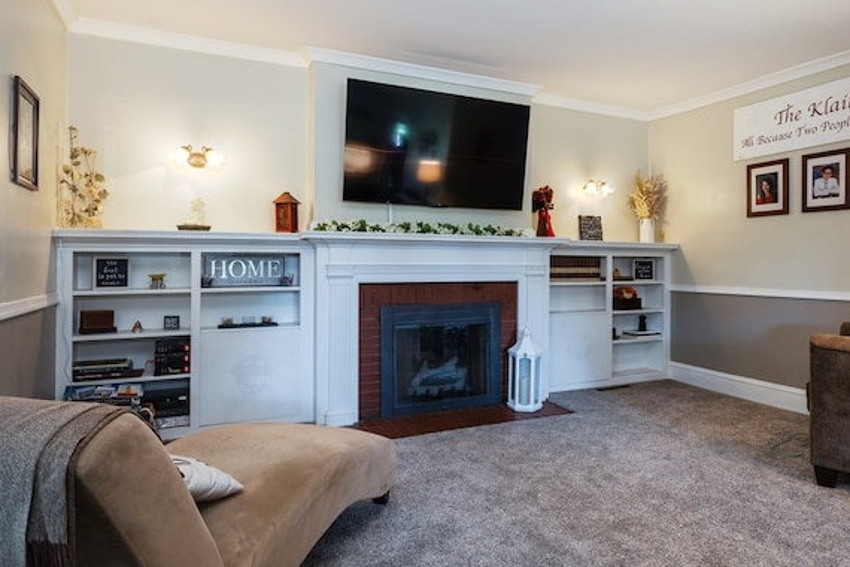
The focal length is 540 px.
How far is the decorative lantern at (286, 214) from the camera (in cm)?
378.9
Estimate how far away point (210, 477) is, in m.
1.53
